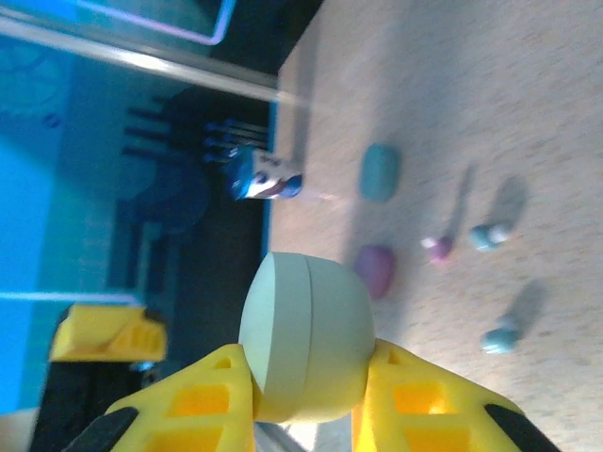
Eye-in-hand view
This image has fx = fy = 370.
Depth to the closed pale mint charging case at (306, 325), please. Report lengths in cm. Use a full sentence.
The scene depth at the closed pale mint charging case at (306, 325) is 7.8 cm.
How far back from the lens is pixel (73, 100)? Report lengths in cm. Use a full sentence.
Pixel (73, 100) is at a depth of 71.7 cm.
Need depth of pixel (443, 170) from the camera. Report lengths in cm. Use a full sentence.
The z-distance from the camera to pixel (443, 170) is 32.1 cm.
